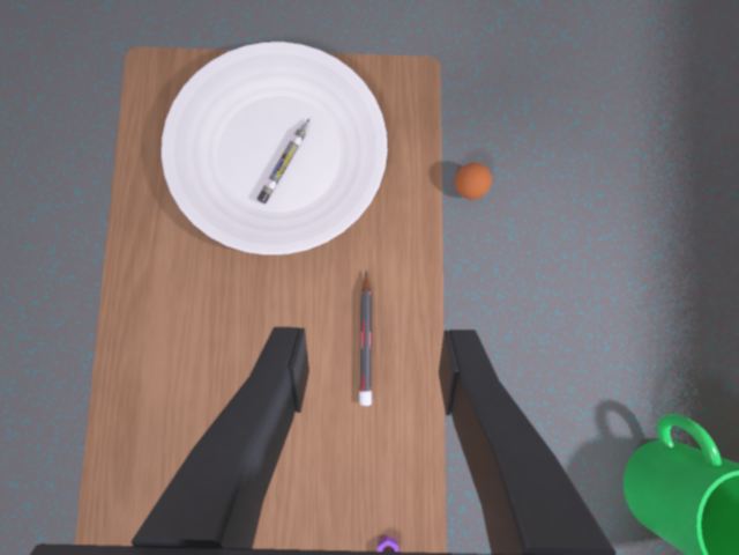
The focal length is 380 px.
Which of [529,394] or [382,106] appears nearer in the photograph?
[529,394]

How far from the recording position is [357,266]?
402 mm

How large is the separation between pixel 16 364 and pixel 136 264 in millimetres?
149

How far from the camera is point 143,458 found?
14.62 inches

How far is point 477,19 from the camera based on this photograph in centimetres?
44.3

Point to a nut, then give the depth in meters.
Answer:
[387, 542], 0.358 meters

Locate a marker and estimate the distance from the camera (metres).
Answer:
(366, 343), 0.380 metres

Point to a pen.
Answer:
(282, 163)

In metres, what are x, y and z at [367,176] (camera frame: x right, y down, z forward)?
(-0.002, -0.104, 0.396)

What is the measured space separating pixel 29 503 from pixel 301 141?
1.439ft

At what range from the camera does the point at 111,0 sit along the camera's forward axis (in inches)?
17.05

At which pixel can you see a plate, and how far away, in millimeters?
(253, 133), 413 millimeters

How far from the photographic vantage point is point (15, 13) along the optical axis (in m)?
0.428

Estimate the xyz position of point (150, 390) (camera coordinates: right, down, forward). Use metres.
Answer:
(-0.216, 0.111, 0.380)

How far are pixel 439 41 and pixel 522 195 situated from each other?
0.202m

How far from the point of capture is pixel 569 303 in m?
0.404

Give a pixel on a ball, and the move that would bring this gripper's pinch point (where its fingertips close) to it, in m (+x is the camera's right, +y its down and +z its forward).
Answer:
[472,180], offset (0.101, -0.122, 0.242)

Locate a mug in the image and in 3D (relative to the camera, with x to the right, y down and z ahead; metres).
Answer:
(682, 489), at (0.261, 0.176, 0.320)

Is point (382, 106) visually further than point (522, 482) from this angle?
Yes

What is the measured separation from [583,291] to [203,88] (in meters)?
0.453

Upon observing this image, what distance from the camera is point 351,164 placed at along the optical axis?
1.334ft

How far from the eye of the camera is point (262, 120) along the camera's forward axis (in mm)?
415
